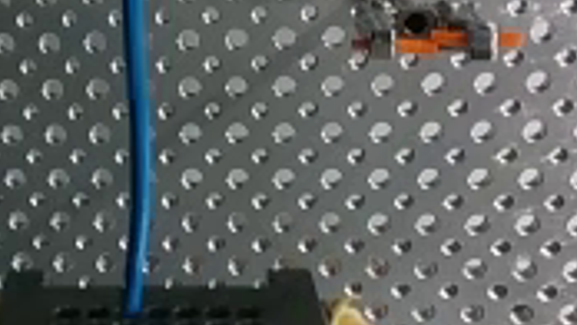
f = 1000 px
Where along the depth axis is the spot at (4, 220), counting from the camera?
17.3 inches
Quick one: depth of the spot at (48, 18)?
16.4 inches
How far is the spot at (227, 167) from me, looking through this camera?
17.0 inches
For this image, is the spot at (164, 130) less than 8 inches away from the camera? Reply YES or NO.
NO
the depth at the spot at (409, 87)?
16.6 inches
